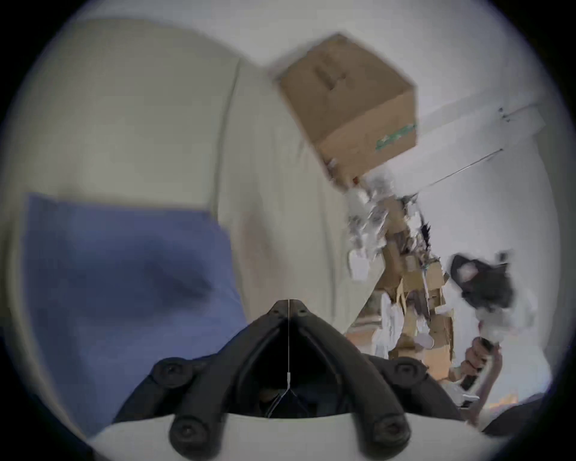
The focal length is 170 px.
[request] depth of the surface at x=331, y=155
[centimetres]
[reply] 72.0
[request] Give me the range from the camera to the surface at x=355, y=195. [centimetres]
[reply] 70.7
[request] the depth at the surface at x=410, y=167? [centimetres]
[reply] 198.3
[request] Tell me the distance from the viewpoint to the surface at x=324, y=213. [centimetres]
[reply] 46.8
